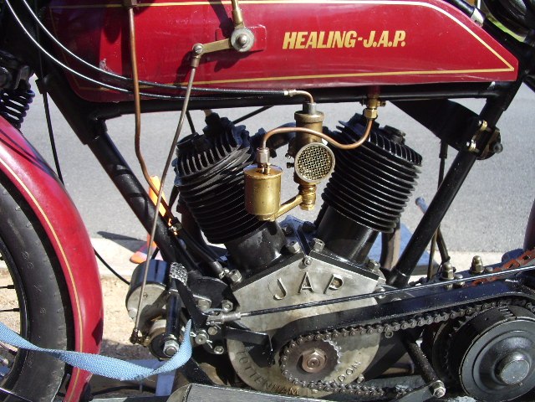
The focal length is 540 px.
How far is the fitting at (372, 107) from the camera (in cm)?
71.5
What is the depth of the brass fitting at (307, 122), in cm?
71.7
